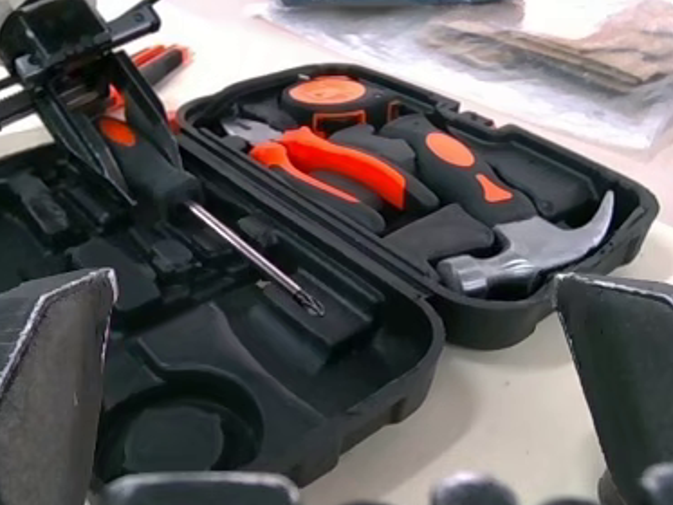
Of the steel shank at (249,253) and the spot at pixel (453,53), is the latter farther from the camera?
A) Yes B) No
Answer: A) Yes
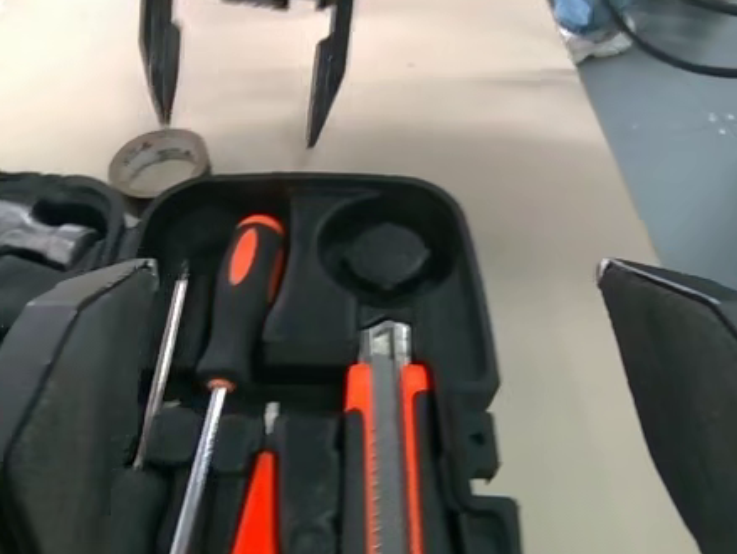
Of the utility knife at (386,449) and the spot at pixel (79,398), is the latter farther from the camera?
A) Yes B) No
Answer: B) No
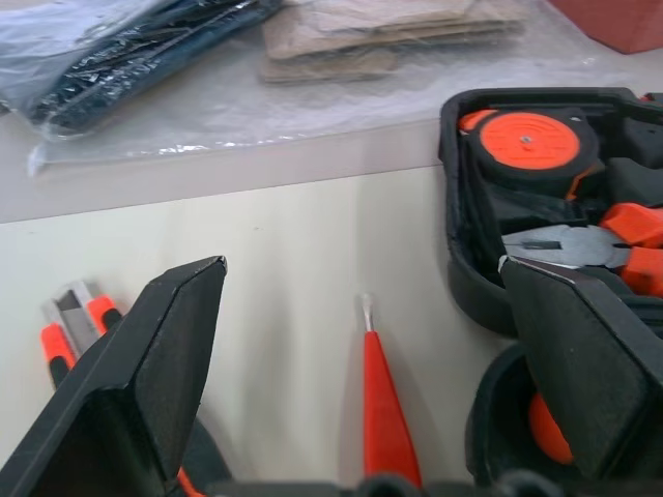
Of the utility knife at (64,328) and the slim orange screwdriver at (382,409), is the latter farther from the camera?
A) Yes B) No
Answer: B) No
